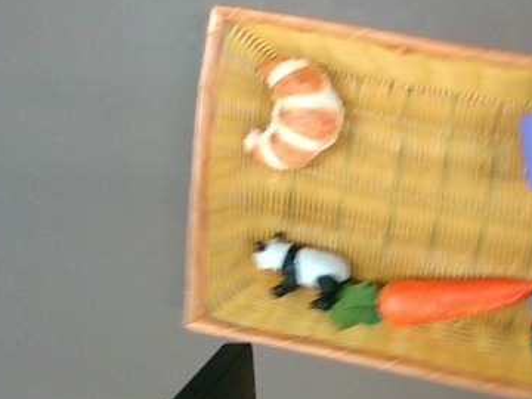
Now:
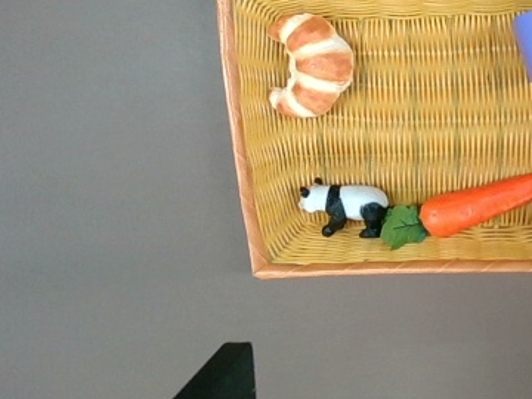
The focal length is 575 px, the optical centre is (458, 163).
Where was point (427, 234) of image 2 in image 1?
[382, 318]
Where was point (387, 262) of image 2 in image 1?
[332, 343]
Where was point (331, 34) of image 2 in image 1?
[323, 88]
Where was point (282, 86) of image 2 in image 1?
[261, 129]
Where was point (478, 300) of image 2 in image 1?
[423, 396]
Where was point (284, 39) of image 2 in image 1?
[272, 82]
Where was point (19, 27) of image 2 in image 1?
out of view
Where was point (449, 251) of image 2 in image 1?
[400, 345]
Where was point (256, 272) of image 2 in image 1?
[189, 323]
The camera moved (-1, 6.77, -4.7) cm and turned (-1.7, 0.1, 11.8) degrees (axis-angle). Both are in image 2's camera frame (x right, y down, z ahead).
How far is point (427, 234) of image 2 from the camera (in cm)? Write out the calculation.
Match in image 1: (382, 318)
Lens distortion: small
Corrected for the turn = (382, 318) rotated by (1.7, -0.1, -11.8) degrees = (413, 312)
Shift in y = 312 - 234 = 78 px
Pixels from centre = 312 - 163 = 149 px
Depth = (focal length × move down - pixels from centre × move ahead) / shift = (575 × 6.77 - 149 × (-4.7)) / 78 = (3892.75 - (-700.3)) / 78 = 4593.05 / 78 = 58.9 cm
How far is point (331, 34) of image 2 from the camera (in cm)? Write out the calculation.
Match in image 1: (323, 88)
Lens distortion: small
Corrected for the turn = (323, 88) rotated by (1.7, -0.1, -11.8) degrees = (307, 100)
Shift in y = 100 - 34 = 66 px
Pixels from centre = 100 - 163 = -63 px
Depth = (focal length × move down - pixels from centre × move ahead) / shift = (575 × 6.77 - (-63) × (-4.7)) / 66 = (3892.75 - 296.1) / 66 = 3596.65 / 66 = 54.5 cm
